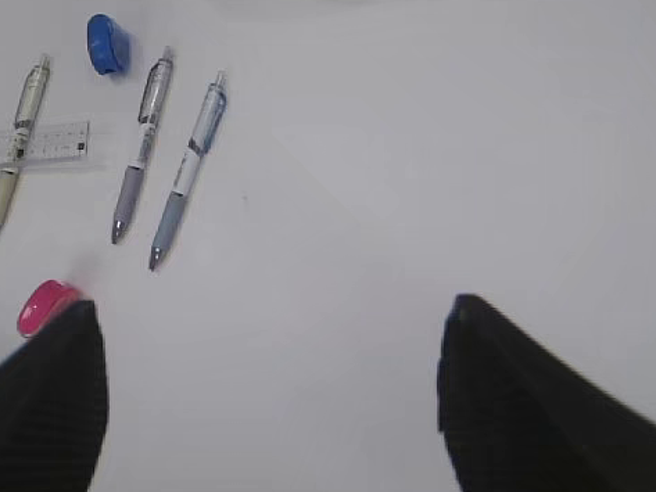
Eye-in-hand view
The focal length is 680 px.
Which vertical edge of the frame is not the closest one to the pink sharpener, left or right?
Right
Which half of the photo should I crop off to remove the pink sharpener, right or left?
Left
